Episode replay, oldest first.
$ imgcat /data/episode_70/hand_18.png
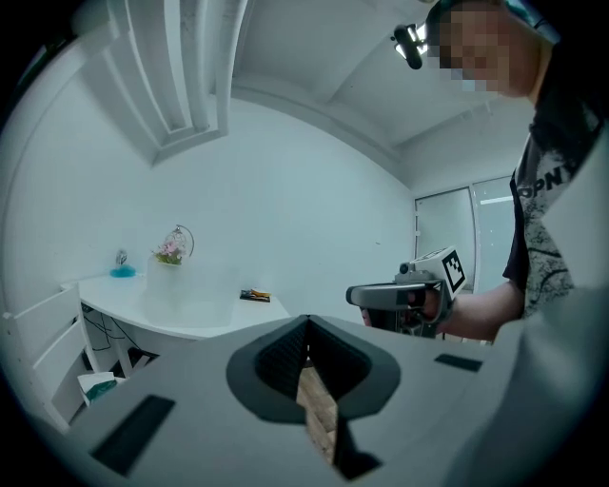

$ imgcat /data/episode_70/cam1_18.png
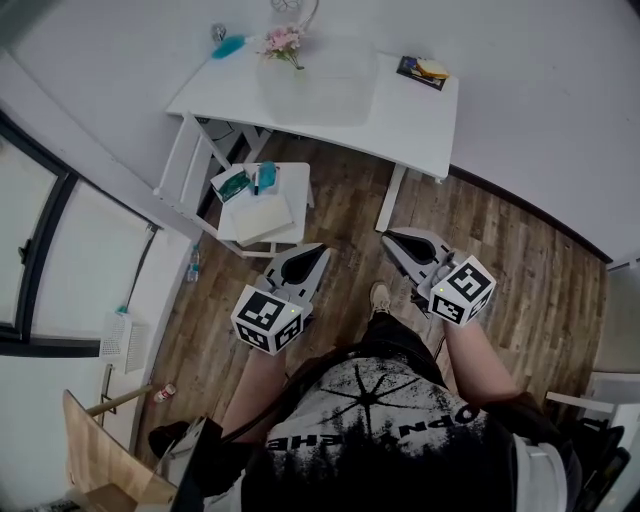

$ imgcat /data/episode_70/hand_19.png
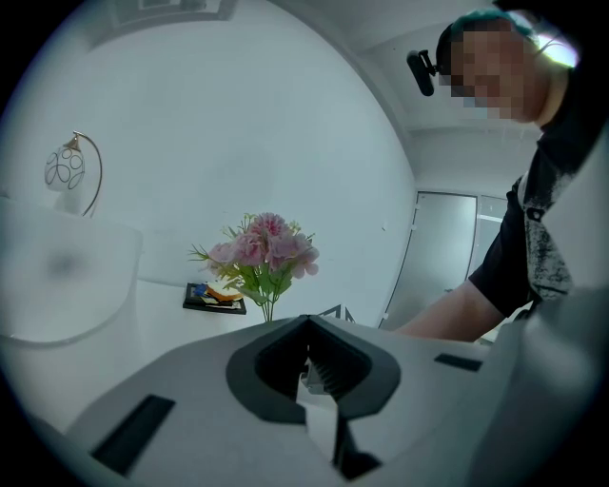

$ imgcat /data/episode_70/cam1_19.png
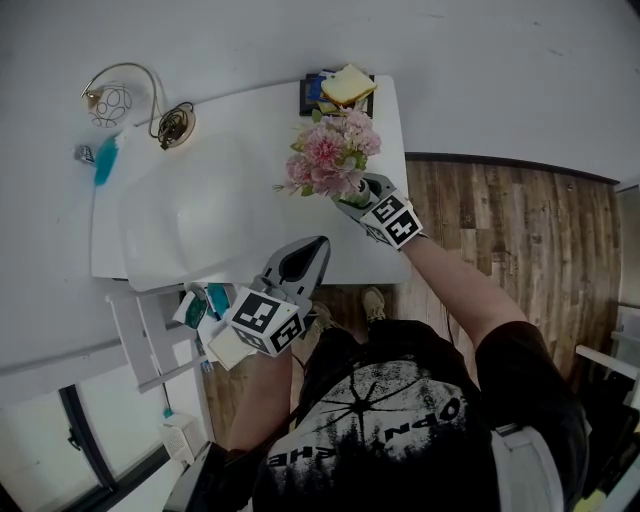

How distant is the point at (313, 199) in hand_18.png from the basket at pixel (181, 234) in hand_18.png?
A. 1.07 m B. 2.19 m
A
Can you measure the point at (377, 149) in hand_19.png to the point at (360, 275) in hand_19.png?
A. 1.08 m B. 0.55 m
A
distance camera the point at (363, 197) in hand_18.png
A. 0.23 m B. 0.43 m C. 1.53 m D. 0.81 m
C
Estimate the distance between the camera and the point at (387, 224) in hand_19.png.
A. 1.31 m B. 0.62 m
A
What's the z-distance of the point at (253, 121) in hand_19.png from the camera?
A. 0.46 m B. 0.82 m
A
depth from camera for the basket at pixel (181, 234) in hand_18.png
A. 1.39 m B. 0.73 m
B
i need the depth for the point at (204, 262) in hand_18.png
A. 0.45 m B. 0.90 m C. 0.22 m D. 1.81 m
B
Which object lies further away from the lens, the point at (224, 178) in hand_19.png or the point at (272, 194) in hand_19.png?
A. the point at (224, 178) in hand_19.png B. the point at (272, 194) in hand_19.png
B
